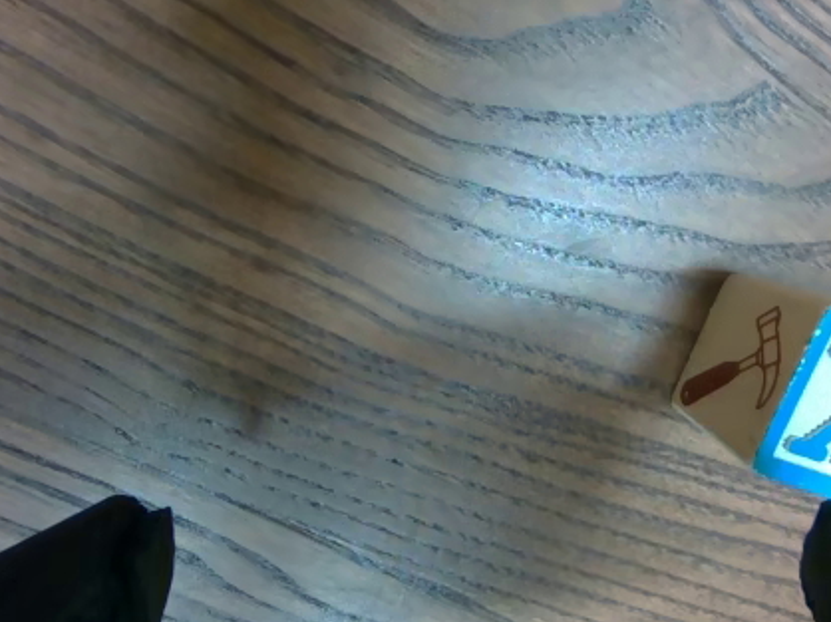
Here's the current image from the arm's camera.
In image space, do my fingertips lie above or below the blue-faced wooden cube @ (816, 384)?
The fingertips appear below the blue-faced wooden cube @ (816, 384) in the shot.
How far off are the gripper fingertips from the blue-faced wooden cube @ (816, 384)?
The gap is 6.3 centimetres.
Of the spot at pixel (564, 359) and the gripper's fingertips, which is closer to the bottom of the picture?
The gripper's fingertips are nearer the bottom of the picture than the spot at pixel (564, 359).
